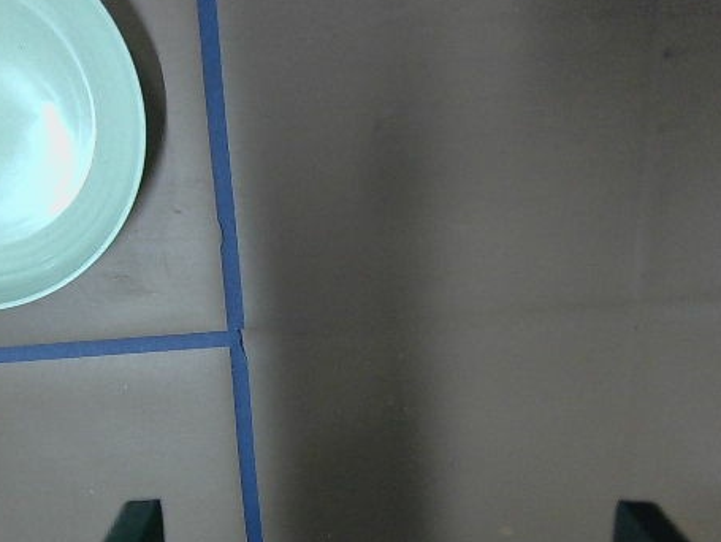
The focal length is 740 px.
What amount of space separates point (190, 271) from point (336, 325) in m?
0.09

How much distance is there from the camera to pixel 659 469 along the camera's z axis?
0.50 metres

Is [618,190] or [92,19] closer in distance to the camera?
[92,19]

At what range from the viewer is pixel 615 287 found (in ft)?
1.50

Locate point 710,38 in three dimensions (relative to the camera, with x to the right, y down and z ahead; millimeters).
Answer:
(190, -126, 412)

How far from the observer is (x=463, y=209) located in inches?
16.84

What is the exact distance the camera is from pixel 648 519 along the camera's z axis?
13.0 cm

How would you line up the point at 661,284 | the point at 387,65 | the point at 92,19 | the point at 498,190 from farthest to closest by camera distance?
the point at 661,284
the point at 498,190
the point at 387,65
the point at 92,19

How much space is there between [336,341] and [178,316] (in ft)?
0.31

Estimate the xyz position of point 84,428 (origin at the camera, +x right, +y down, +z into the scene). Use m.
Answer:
(-0.170, 0.097, 0.447)

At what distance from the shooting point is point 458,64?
1.315 ft

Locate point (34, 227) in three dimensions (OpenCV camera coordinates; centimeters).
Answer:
(-18.1, -2.4, 40.1)

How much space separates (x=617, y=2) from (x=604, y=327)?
0.19m

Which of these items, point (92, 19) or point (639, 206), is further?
point (639, 206)

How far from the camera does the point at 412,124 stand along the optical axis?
40.9 centimetres

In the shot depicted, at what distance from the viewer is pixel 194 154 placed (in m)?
0.40

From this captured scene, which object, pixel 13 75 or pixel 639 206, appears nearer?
pixel 13 75

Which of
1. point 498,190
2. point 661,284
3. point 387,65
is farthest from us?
point 661,284

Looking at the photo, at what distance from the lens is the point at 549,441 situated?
0.48 meters

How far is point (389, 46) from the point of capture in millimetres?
394

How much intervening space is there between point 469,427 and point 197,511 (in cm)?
18.4

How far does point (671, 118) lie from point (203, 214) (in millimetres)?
267

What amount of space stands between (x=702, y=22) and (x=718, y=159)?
78 millimetres
